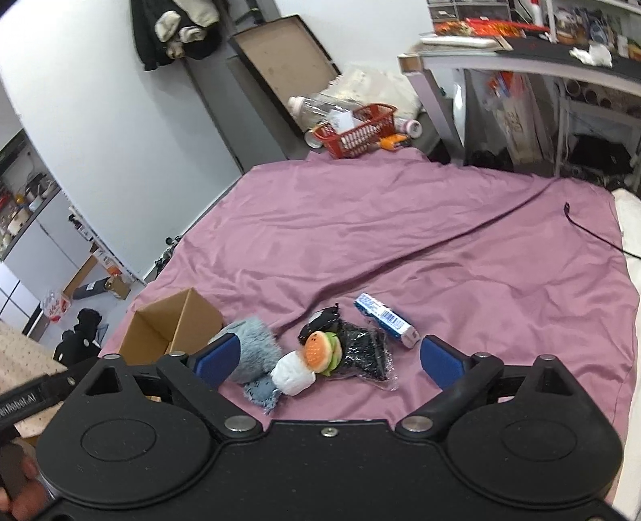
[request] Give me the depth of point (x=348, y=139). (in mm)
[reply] 684 mm
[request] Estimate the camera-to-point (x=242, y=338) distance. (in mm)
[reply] 338 mm
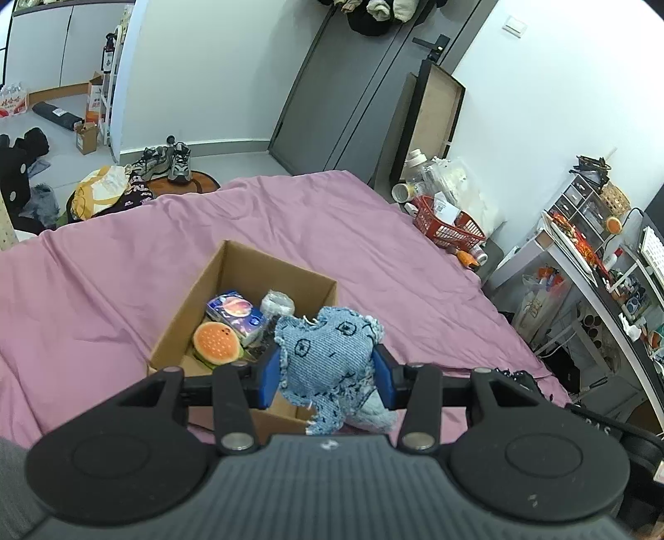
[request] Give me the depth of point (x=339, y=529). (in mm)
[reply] 37 mm
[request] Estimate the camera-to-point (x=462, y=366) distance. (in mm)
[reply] 471 mm
